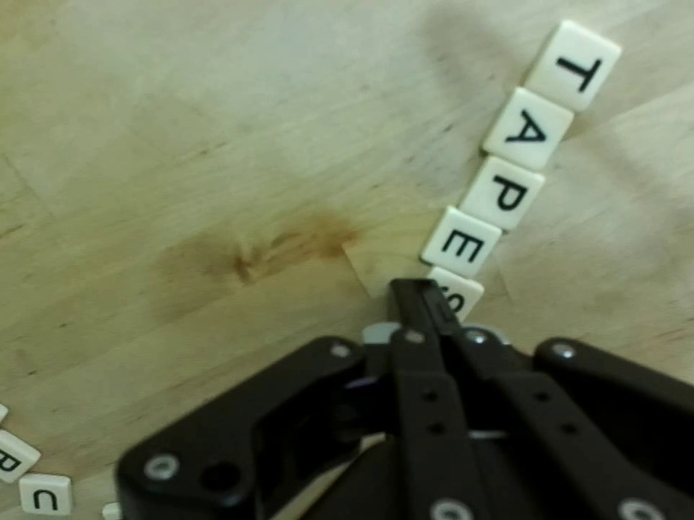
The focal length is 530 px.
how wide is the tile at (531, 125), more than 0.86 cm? Yes
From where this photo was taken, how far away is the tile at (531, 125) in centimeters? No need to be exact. Roughly 15 cm
